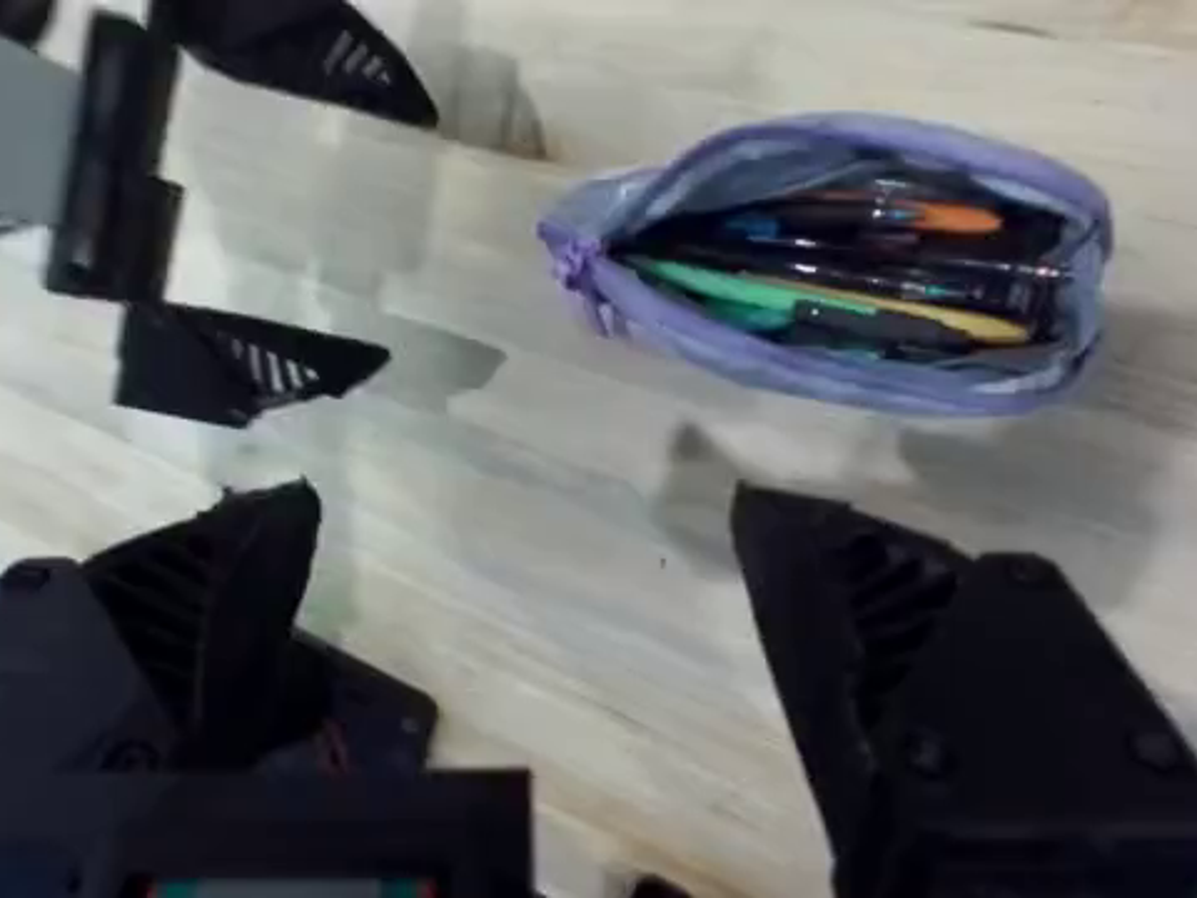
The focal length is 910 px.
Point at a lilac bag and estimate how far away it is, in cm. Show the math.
Position in the image: (781, 158)
Edges: (556, 205), (1098, 300)
Span in the image = sqrt((1098 - 556)^2 + (300 - 205)^2) = 550 px
True span ≈ 20.6 cm
Distance = focal length * true span / span in the image = 910 * 20.6 / 550 = 34.1 cm
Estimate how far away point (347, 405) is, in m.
0.511
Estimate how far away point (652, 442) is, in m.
0.436
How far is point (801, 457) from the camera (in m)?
0.406
